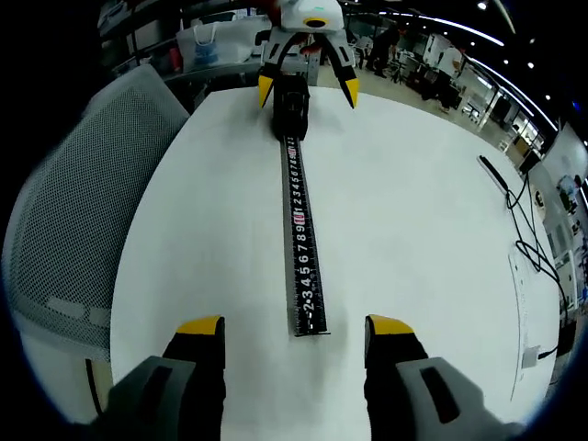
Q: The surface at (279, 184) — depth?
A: Around 21.6 cm.
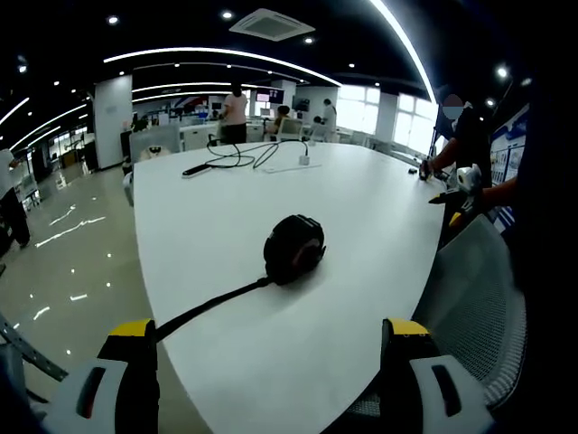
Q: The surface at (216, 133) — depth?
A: Around 300.3 cm.
